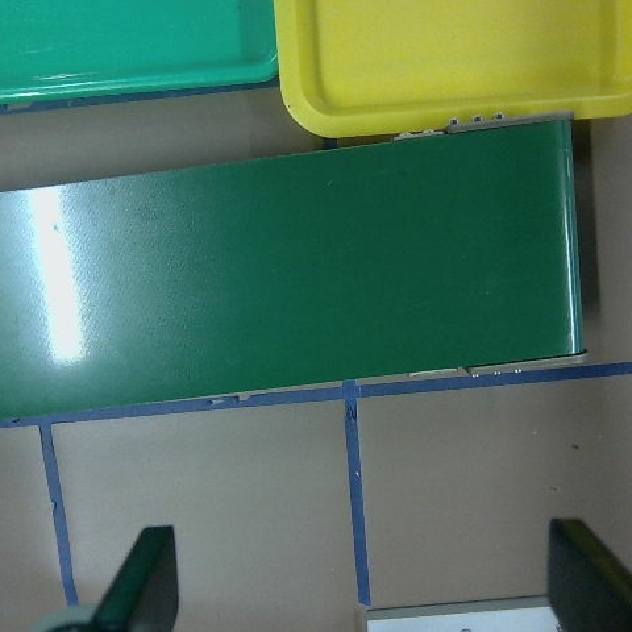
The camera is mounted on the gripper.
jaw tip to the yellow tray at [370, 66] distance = 37.0 centimeters
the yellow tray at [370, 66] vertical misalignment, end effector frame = up by 20.5 centimeters
